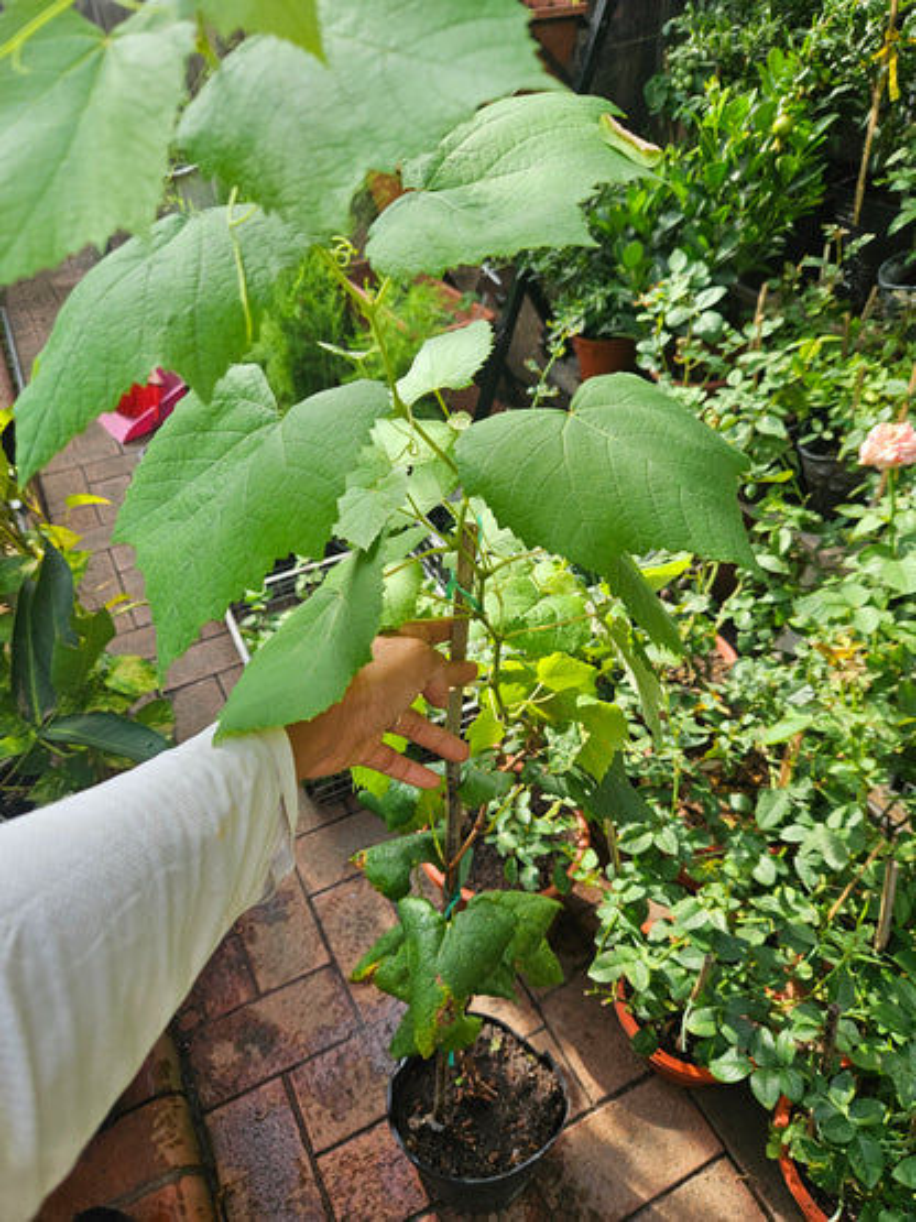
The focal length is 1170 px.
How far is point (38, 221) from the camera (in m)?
0.571
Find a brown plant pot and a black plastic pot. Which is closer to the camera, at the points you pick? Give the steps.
Brown plant pot: pixel (661, 1057), depth ≈ 129.5 cm
Black plastic pot: pixel (459, 1185), depth ≈ 116.6 cm
Comparison: 116.6 < 129.5
Closer to the camera: black plastic pot
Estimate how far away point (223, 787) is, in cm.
82.6
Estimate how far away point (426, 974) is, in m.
0.986
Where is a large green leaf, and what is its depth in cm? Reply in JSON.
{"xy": [238, 494], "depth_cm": 74.5}
